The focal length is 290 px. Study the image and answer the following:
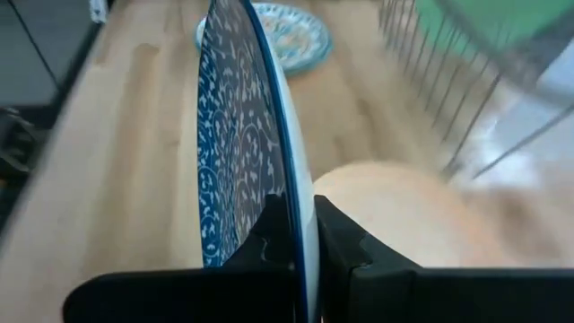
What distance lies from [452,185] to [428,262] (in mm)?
102

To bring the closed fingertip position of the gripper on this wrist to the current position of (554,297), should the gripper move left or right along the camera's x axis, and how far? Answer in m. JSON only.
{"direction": "right", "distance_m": 0.023}

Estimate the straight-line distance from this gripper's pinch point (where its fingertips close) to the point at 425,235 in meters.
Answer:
0.215

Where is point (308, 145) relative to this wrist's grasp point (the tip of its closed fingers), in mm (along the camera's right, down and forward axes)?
(17, -35, 235)

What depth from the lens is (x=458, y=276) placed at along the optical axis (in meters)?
0.035

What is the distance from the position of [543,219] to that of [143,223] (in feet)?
1.300

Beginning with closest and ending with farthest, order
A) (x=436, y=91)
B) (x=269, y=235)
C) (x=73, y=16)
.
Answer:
1. (x=269, y=235)
2. (x=436, y=91)
3. (x=73, y=16)

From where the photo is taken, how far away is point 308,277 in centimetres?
6.8

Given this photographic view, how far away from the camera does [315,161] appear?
328mm

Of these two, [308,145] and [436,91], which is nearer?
[308,145]

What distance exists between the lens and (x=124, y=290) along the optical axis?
0.034 meters

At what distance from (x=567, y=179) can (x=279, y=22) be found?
0.451 meters

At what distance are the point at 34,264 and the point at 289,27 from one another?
45.2 cm

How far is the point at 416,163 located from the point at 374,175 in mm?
65

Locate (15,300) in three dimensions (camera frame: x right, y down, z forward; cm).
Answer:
(-20.7, 10.8, 22.3)

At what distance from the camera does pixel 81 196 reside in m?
0.283

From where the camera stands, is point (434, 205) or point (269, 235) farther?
point (434, 205)

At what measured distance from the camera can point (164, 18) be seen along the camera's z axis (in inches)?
20.65

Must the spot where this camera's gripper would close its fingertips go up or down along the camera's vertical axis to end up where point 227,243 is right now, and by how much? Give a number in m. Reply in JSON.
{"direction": "down", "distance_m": 0.027}

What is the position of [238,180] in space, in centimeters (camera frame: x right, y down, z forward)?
(-2.2, 1.0, 13.9)

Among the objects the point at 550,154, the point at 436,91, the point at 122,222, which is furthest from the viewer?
the point at 436,91

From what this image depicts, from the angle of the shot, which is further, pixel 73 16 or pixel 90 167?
pixel 73 16

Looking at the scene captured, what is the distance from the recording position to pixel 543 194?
316 millimetres

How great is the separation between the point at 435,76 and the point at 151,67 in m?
0.430

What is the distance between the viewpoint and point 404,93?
1.371ft

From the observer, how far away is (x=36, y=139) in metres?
0.291

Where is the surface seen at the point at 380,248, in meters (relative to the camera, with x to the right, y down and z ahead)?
(0.022, 0.021, 0.068)
